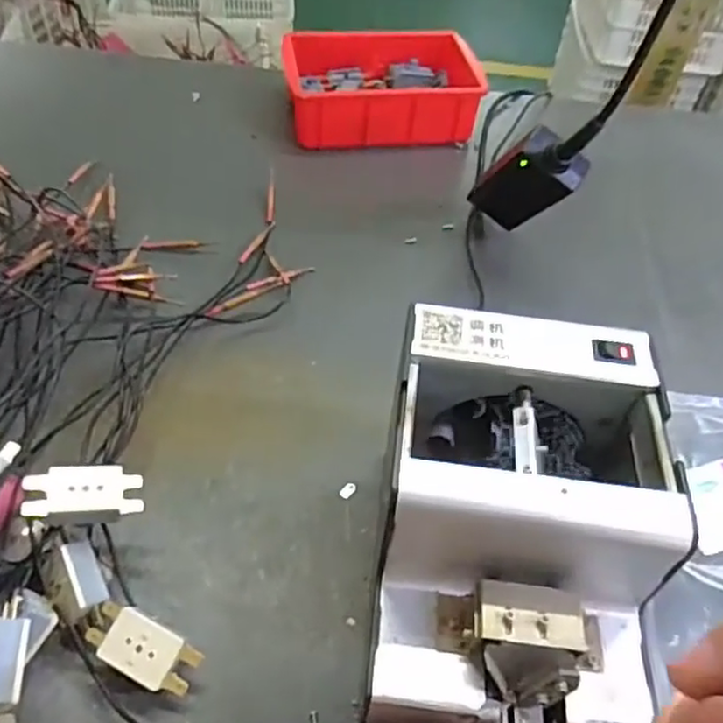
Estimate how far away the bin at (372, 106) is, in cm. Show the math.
Edges: (287, 90), (487, 89)
Physical size ≈ 21.6 cm
Size in the image = √((487 - 287)² + (90 - 89)²) = 200 px
Focal length ≈ 670 px
Depth = focal length · physical size / size in the image = 670 · 21.6 / 200 = 72.4 cm
